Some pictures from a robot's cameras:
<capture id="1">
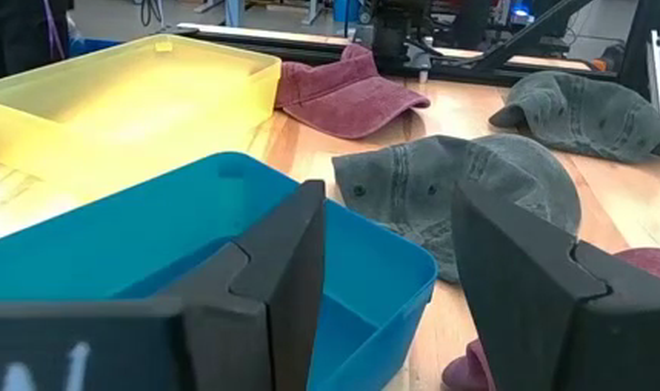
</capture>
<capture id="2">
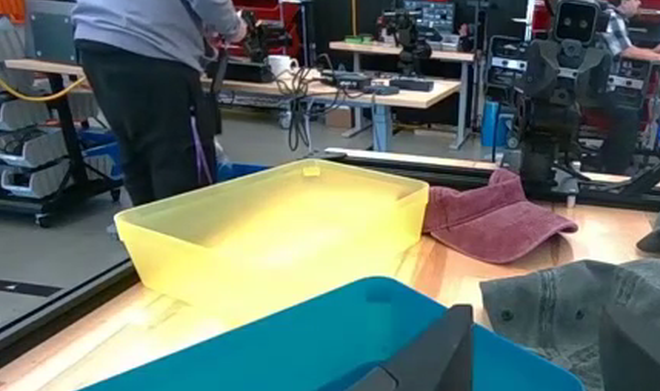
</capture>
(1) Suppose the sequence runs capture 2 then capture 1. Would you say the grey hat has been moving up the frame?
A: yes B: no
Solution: A
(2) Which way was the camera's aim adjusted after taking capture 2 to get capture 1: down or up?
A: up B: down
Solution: B
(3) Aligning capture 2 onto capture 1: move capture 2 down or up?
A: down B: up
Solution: B
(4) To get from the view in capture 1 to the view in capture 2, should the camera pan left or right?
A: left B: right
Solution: A
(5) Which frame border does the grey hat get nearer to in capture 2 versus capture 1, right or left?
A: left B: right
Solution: B
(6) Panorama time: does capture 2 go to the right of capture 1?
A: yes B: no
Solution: B
